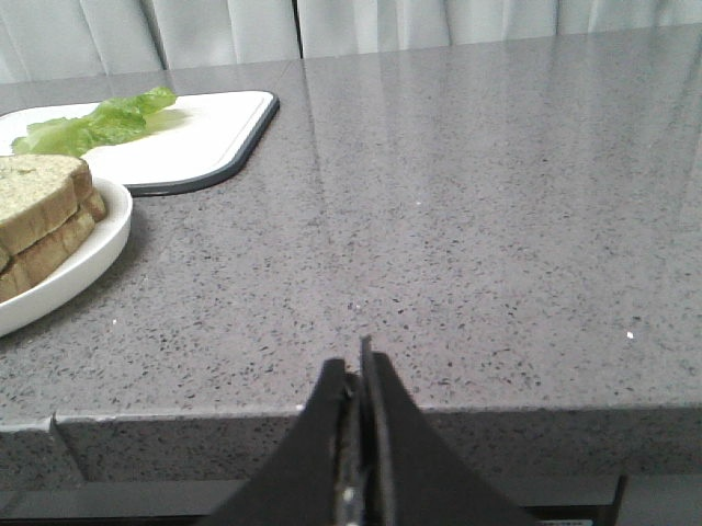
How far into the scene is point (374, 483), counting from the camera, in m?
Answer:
Approximately 0.083 metres.
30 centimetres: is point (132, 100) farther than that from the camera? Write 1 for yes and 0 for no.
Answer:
1
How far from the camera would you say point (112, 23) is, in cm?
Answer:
Roughly 73.2 centimetres.
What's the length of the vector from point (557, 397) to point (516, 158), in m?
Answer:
Roughly 0.224 metres in a straight line.
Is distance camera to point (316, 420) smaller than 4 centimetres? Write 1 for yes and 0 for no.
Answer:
0
